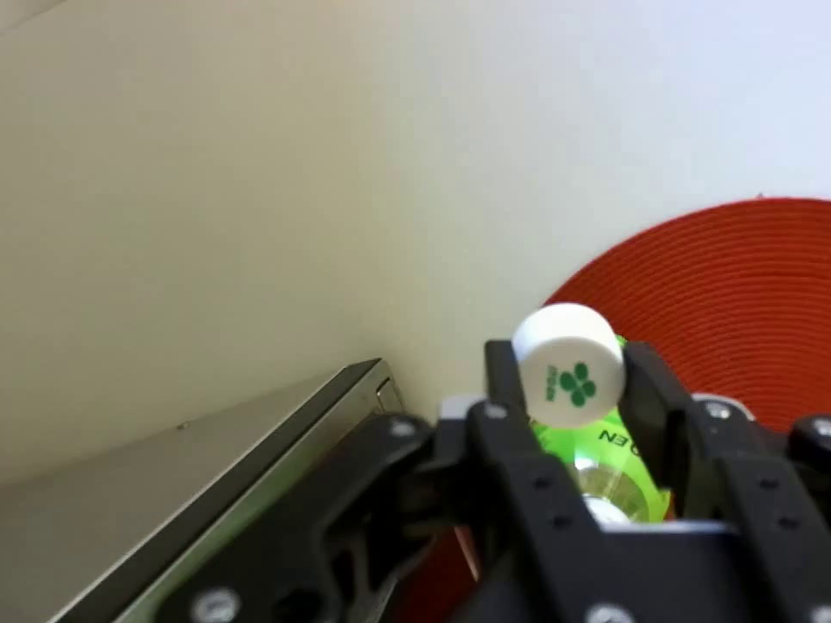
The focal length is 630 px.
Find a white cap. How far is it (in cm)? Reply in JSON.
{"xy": [568, 366], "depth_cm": 16.2}
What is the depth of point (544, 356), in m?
0.161
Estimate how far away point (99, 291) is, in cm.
48.9
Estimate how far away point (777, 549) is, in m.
0.082
